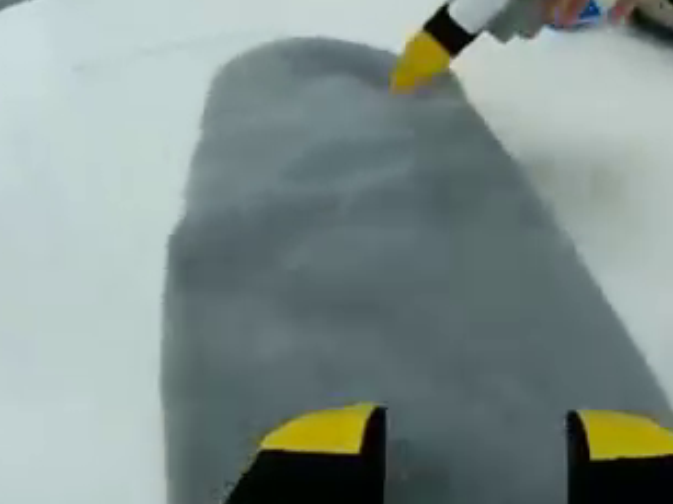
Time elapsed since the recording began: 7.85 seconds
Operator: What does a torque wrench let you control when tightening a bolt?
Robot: How tightly the bolt is turned
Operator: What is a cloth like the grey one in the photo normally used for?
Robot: Drying or wiping things
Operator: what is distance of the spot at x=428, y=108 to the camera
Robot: The spot at x=428, y=108 is at a depth of 28.1 cm.
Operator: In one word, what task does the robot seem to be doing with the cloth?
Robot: Folding
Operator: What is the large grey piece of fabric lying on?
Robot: The grey fabric is lying on a white surface.
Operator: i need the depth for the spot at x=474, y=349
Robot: The z-distance from the camera to the spot at x=474, y=349 is 17.3 cm.
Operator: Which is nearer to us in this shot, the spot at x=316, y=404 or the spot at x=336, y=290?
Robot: Between the spot at x=316, y=404 and the spot at x=336, y=290, the lens is nearest to the spot at x=316, y=404.
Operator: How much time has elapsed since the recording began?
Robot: 7.85 seconds have elapsed since the recording began.
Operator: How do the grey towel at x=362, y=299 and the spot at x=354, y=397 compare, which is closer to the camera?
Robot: For the grey towel at x=362, y=299 versus the spot at x=354, y=397, closer to the camera is the spot at x=354, y=397.
